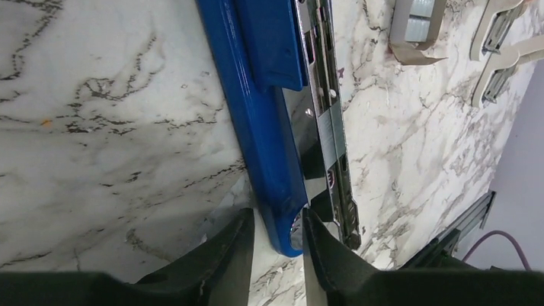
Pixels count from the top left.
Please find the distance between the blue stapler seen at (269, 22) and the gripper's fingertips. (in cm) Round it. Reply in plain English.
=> The gap between the jaw tips and the blue stapler seen at (269, 22) is about 8 cm.
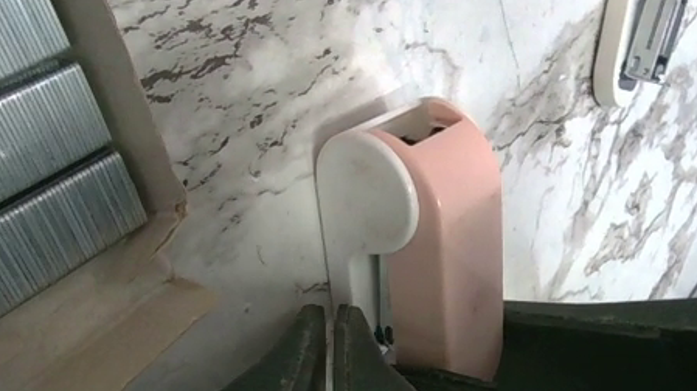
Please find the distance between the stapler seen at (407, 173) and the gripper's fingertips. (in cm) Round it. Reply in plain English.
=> The gap between the jaw tips and the stapler seen at (407, 173) is about 4 cm.
